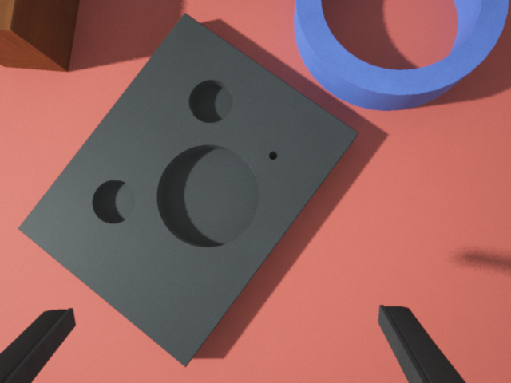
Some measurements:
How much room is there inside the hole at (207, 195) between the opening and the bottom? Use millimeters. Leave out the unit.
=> 9
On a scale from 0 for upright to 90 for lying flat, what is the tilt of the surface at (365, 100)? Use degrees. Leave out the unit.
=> 0
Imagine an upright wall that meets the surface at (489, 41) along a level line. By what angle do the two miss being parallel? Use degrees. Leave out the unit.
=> 90
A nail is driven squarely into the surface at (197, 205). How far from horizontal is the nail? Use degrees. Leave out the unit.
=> 90
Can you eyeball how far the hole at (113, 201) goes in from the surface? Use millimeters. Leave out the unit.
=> 7
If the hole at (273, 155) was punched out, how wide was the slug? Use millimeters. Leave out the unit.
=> 4
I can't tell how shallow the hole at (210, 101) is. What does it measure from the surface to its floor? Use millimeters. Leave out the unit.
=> 9
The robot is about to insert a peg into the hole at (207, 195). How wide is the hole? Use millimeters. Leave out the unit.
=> 52
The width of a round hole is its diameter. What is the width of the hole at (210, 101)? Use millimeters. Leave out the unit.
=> 23
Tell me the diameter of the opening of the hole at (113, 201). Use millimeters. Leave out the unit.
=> 23
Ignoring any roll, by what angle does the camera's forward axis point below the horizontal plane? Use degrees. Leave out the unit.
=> 83
